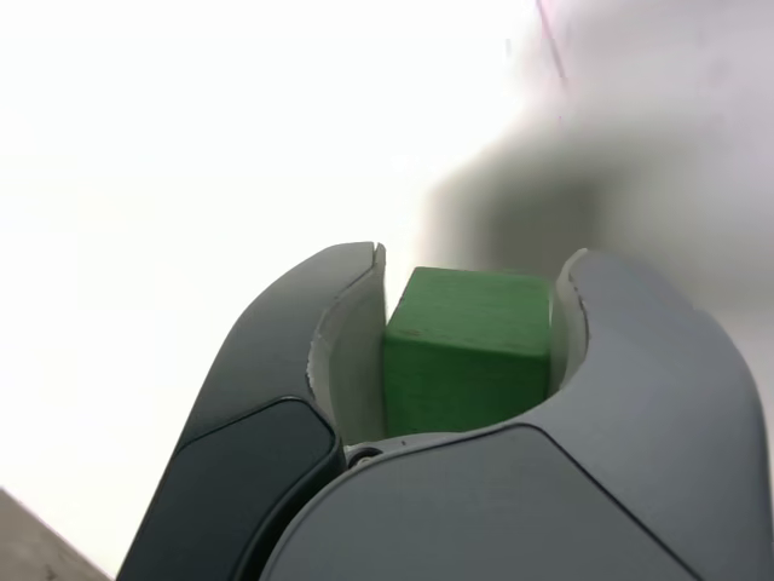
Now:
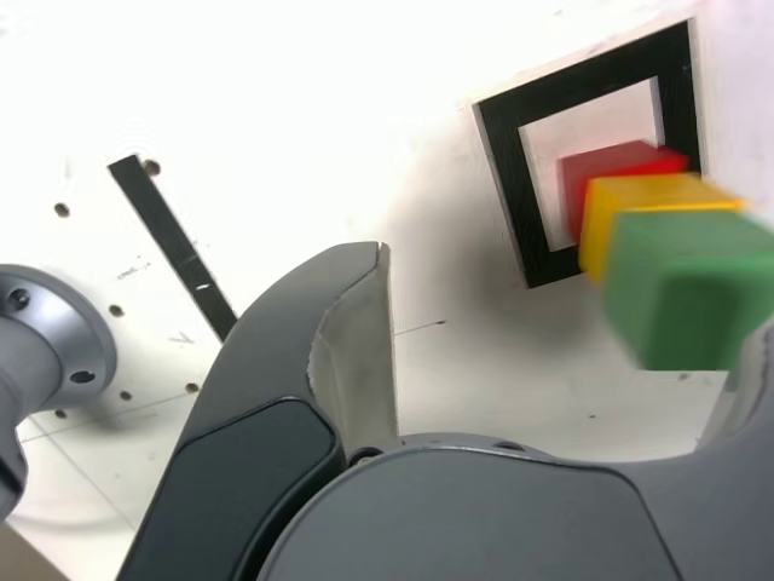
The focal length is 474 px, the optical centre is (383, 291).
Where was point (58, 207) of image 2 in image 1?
hidden
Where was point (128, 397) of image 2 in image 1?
out of view
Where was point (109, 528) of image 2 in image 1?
out of view
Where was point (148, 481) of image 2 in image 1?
out of view
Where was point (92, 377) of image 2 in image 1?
out of view
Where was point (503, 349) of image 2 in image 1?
out of view
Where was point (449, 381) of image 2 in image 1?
out of view
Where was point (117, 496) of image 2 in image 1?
out of view
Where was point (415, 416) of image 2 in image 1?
out of view
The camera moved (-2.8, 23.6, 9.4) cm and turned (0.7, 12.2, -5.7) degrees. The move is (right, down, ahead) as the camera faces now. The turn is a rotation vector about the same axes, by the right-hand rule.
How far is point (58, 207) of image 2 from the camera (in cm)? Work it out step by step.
Match in image 1: hidden, so can't triangulate
Depth ~ 26.5 cm
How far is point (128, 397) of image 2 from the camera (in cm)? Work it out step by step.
Match in image 1: out of view, so can't triangulate
Depth ~ 32.8 cm
